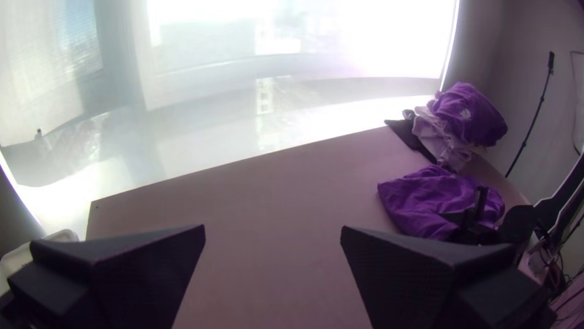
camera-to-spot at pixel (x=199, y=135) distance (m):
0.59
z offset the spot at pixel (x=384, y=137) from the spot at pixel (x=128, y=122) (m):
0.22
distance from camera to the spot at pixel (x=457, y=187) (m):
0.46
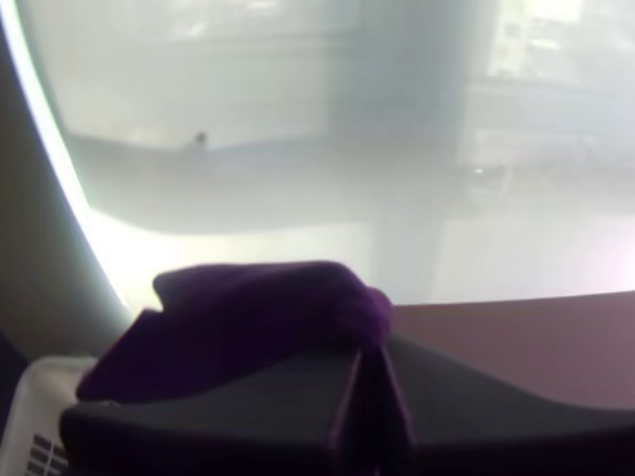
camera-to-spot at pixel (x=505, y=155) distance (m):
0.54
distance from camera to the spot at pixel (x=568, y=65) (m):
0.44
